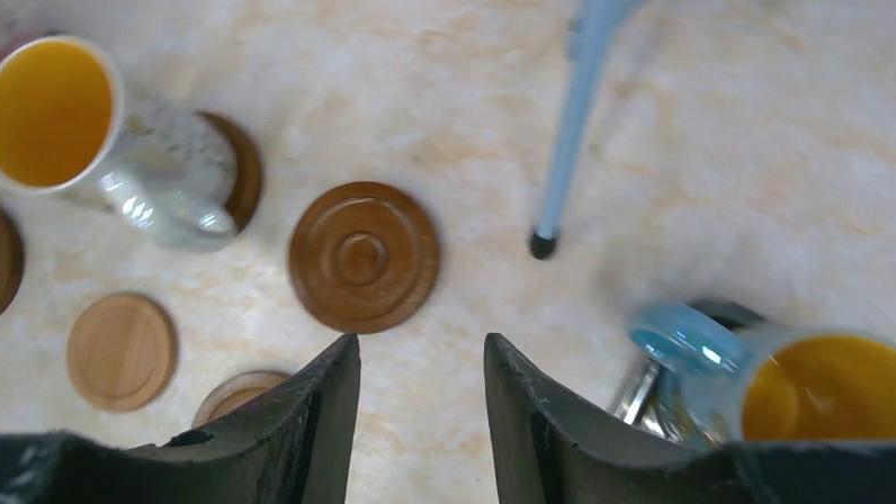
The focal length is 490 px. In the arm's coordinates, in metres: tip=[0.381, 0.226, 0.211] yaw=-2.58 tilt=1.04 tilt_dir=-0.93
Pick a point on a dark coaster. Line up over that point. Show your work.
Dark coaster: at (363, 250)
Going straight down, the gripper lands at: (466, 348)
Gap right in the image ≈ -0.072 m
Gap up in the image ≈ 0.069 m
Image right, in the arm's axes = (cos(yaw), sin(yaw)) = (cos(-2.58), sin(-2.58)) = (-0.846, -0.533)
Image up, in the arm's axes = (-sin(yaw), cos(yaw)) = (0.533, -0.846)
Move = gap right · image right + gap up · image up = -0.072 · (-0.846, -0.533) + 0.069 · (0.533, -0.846) = (0.098, -0.020) m
Target = tip + move = (0.381, 0.226) + (0.098, -0.020) = (0.479, 0.206) m
Distance to move = √(0.098² + (-0.020)²) = 0.100 m
Lined up to begin with (within 0.02 m)? 0.100 ≥ 0.02, so no
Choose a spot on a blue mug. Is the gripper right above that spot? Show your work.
Blue mug: at (773, 381)
Going straight down, the gripper lands at: (466, 348)
Gap right in the image ≈ 0.191 m
Gap up in the image ≈ -0.022 m
Image right, in the arm's axes = (cos(yaw), sin(yaw)) = (cos(-2.58), sin(-2.58)) = (-0.846, -0.533)
Image up, in the arm's axes = (-sin(yaw), cos(yaw)) = (0.533, -0.846)
Move = gap right · image right + gap up · image up = 0.191 · (-0.846, -0.533) + (-0.022) · (0.533, -0.846) = (-0.173, -0.083) m
Target = tip + move = (0.381, 0.226) + (-0.173, -0.083) = (0.208, 0.143) m
Distance to move = √((-0.173)² + (-0.083)²) = 0.192 m
Lined up (within 0.02 m)? 0.192 ≥ 0.02, so no
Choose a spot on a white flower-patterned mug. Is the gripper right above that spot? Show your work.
White flower-patterned mug: at (88, 143)
Going straight down, the gripper lands at: (466, 348)
Gap right in the image ≈ -0.226 m
Gap up in the image ≈ 0.123 m
Image right, in the arm's axes = (cos(yaw), sin(yaw)) = (cos(-2.58), sin(-2.58)) = (-0.846, -0.533)
Image up, in the arm's axes = (-sin(yaw), cos(yaw)) = (0.533, -0.846)
Move = gap right · image right + gap up · image up = -0.226 · (-0.846, -0.533) + 0.123 · (0.533, -0.846) = (0.257, 0.016) m
Target = tip + move = (0.381, 0.226) + (0.257, 0.016) = (0.638, 0.242) m
Distance to move = √(0.257² + 0.016²) = 0.257 m
Lined up (within 0.02 m)? 0.257 ≥ 0.02, so no
